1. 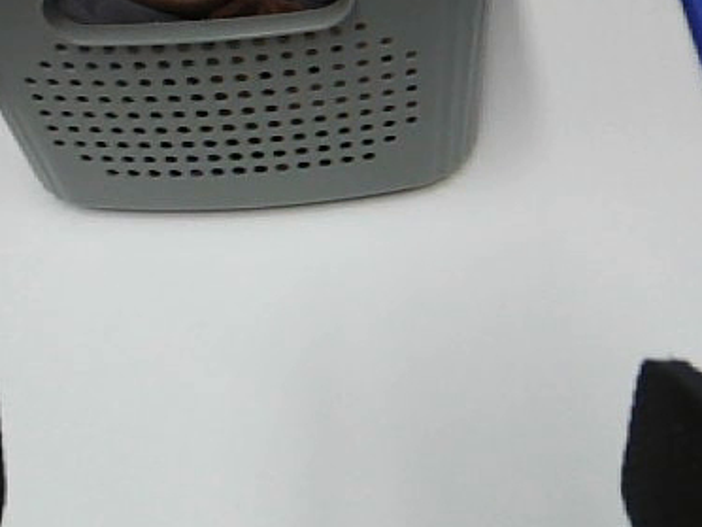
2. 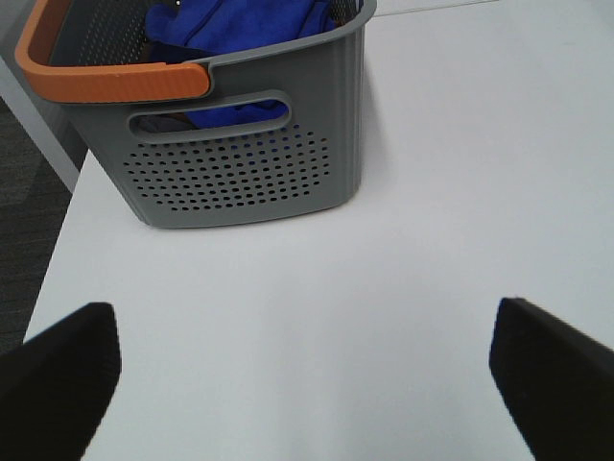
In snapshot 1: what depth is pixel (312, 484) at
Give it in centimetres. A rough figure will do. 39
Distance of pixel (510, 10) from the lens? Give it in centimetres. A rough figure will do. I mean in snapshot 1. 54
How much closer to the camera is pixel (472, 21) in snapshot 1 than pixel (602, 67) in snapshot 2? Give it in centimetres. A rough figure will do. 18
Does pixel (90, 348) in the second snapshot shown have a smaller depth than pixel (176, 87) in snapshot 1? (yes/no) Yes.
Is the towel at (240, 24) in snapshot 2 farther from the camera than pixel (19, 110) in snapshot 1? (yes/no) Yes.
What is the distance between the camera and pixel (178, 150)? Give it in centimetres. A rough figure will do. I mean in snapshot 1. 42
